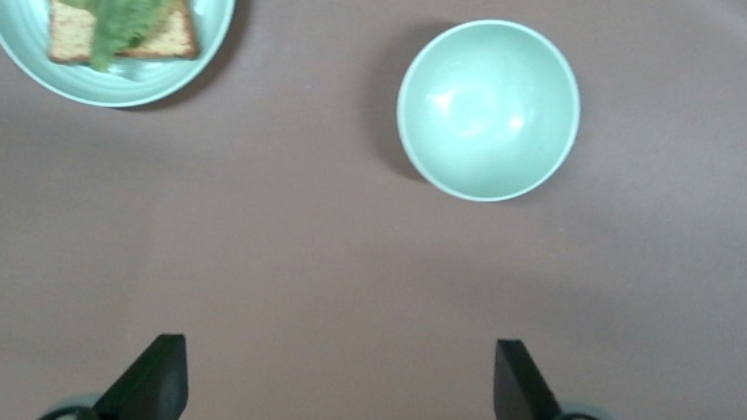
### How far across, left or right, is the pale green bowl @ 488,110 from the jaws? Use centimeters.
Right by 10.4 centimeters

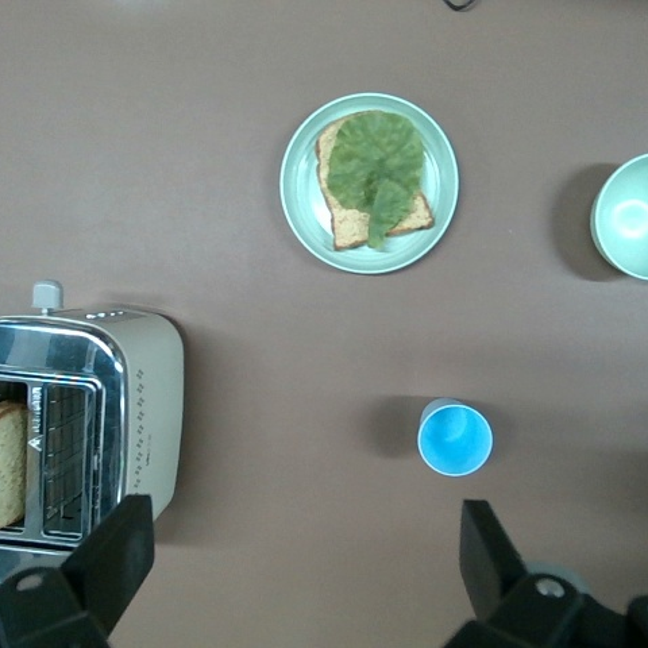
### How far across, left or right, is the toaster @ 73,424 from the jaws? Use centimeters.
Left by 25.5 centimeters

